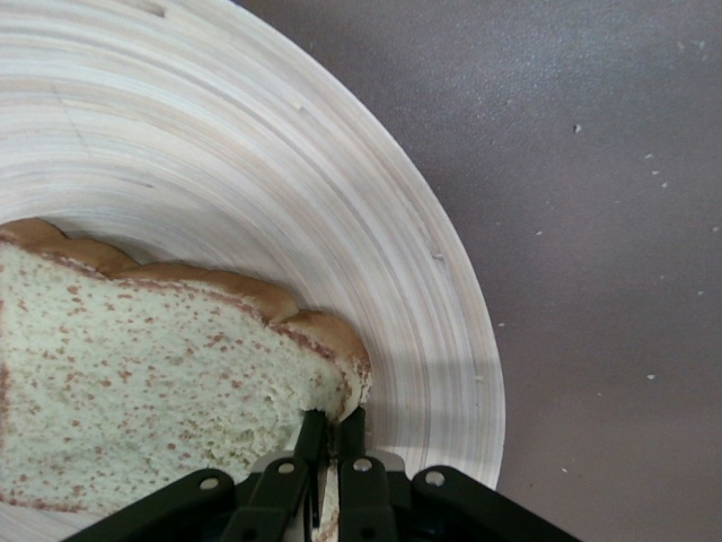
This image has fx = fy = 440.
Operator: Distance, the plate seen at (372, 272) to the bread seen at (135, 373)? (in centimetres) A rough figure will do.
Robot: 9 centimetres
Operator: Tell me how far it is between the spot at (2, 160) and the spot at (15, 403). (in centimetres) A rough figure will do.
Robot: 9 centimetres
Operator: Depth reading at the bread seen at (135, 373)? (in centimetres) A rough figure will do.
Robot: 15 centimetres
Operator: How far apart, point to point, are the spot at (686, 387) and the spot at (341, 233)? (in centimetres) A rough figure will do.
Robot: 16 centimetres
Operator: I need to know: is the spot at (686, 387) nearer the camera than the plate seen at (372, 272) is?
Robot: Nope
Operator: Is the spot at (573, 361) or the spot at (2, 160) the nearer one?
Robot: The spot at (2, 160)
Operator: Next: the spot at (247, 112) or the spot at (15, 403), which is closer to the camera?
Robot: The spot at (247, 112)
